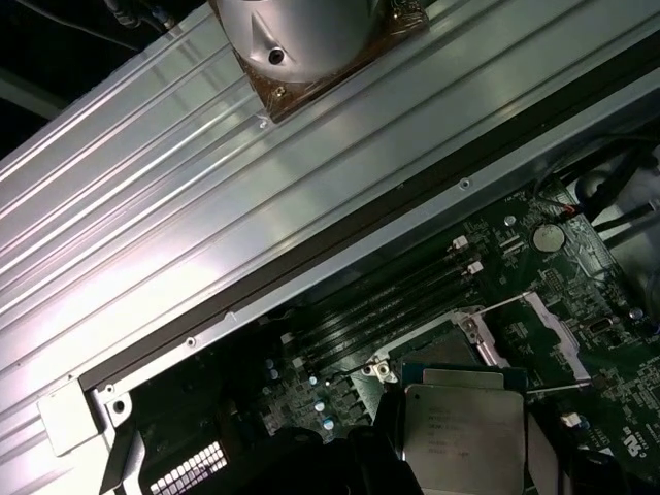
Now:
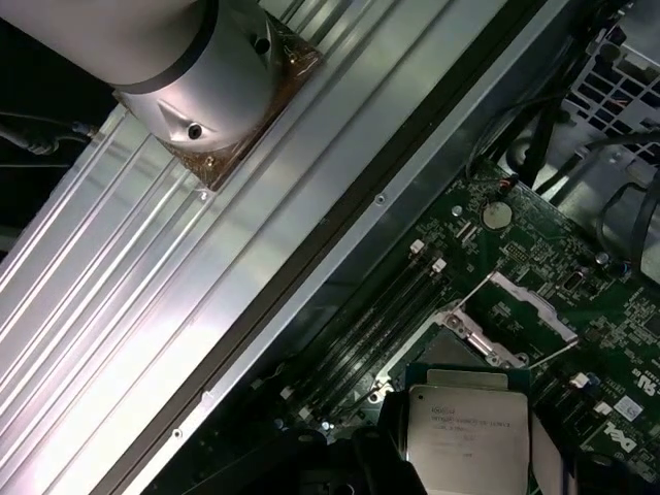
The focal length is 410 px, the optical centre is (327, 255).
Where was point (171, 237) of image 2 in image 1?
[218, 155]
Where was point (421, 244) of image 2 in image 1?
[464, 242]
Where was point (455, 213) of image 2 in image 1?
[507, 223]
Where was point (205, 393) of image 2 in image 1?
[230, 313]
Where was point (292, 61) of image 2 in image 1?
[395, 16]
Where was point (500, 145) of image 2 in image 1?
[576, 171]
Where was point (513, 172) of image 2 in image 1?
[579, 201]
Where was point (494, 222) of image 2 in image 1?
[543, 243]
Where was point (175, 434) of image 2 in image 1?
[189, 342]
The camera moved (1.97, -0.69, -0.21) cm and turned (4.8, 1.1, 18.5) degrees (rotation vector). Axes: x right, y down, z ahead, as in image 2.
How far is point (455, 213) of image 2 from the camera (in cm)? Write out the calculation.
In image 1: (507, 223)
Lens distortion: small
Corrected for the turn = (507, 223) rotated by (-4.8, -1.1, -18.5) degrees = (483, 204)
Parallax in x = 483 − 455 = 28 px
Pixels from centre = 483 − 327 = 156 px
Depth = (focal length × move right − pixels from centre × move ahead) / parallax = (410 × 1.97 − 156 × (-0.21)) / 28 = (807.7 − (-32.76)) / 28 = 840.46 / 28 = 30.0 cm
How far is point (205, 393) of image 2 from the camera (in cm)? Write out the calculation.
In image 1: (230, 313)
Lens distortion: small
Corrected for the turn = (230, 313) rotated by (-4.8, -1.1, -18.5) degrees = (249, 378)
Parallax in x = 249 − 205 = 44 px
Pixels from centre = 249 − 327 = -78 px
Depth = (focal length × move right − pixels from centre × move ahead) / parallax = (410 × 1.97 − (-78) × (-0.21)) / 44 = (807.7 − 16.38) / 44 = 791.32 / 44 = 18.0 cm
